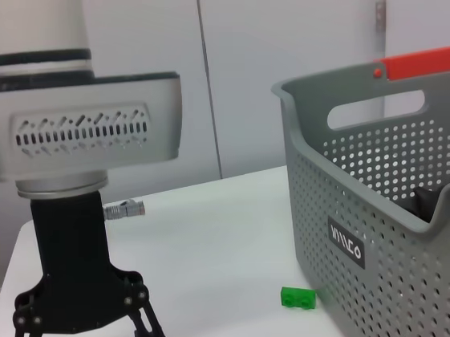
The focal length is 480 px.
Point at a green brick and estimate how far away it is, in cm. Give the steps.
Position in the image: (297, 298)
Edges: (281, 296), (315, 300)
Apparent size = √((315 − 281)² + (300 − 296)²) = 34 px
True size ≈ 3.1 cm
Distance = focal length × true size / apparent size = 480 × 3.1 / 34 = 43.8 cm
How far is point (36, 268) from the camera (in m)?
0.605
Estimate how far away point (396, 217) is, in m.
0.274
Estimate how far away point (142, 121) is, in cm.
29.1
